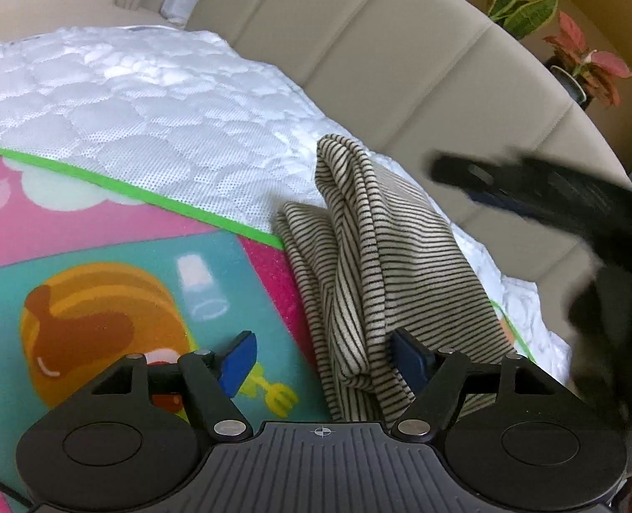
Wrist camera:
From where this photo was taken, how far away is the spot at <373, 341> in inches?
5.1
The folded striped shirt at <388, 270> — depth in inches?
5.7
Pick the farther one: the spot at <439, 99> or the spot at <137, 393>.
spot at <439, 99>
